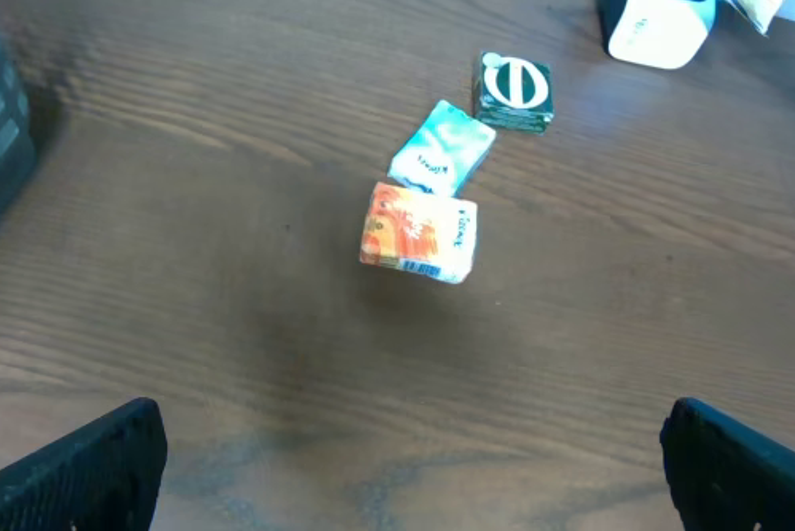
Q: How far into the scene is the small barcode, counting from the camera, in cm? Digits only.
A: 34.7
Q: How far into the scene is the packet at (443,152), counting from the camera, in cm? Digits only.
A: 37.8
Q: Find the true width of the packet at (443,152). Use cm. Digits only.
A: 4.8
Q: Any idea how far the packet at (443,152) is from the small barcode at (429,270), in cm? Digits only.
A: 9.1
